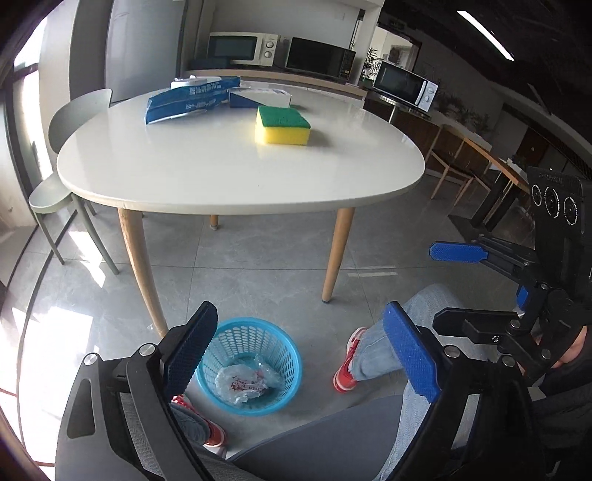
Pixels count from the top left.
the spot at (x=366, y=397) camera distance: 25.6 in
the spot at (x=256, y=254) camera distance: 40.6 in
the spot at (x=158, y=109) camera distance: 9.7 in
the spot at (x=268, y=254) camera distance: 41.0 in
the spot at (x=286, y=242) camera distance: 43.8 in
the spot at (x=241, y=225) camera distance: 45.2 in
